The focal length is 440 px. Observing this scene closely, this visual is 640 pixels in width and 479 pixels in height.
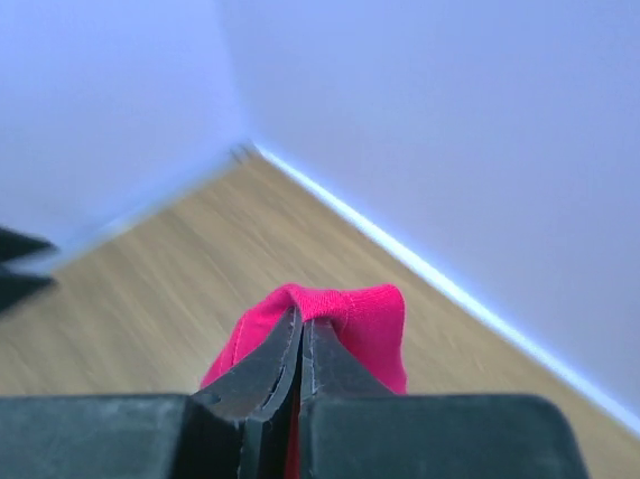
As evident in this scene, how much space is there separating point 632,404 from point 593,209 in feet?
0.978

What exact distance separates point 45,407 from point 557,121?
515mm

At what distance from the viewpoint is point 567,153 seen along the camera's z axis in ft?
1.522

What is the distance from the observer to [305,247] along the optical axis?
0.843 meters

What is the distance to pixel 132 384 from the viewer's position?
68.6cm

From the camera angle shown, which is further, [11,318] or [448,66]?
[11,318]

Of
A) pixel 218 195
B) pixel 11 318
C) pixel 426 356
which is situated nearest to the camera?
pixel 426 356

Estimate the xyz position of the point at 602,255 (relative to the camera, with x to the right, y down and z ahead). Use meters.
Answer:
(0.319, 0.018, 0.495)

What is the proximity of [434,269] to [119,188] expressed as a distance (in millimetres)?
663

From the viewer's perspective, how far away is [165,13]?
81.2 cm

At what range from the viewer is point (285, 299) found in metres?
0.145

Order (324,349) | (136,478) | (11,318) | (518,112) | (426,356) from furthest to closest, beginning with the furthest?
1. (11,318)
2. (426,356)
3. (518,112)
4. (324,349)
5. (136,478)

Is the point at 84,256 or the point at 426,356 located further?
the point at 84,256

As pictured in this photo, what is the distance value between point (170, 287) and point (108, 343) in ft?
0.459

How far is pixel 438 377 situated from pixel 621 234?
318mm

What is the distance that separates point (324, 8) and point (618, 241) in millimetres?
489

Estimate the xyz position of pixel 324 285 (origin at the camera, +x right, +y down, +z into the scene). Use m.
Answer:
(0.008, 0.082, 0.781)

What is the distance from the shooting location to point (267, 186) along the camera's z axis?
96.8 centimetres

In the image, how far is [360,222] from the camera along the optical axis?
87.6 centimetres

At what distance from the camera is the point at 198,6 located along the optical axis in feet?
2.767

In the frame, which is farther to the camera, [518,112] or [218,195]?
[218,195]

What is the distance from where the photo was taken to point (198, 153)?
101.9 cm

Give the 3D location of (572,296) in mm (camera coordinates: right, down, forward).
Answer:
(324, 73, 561)
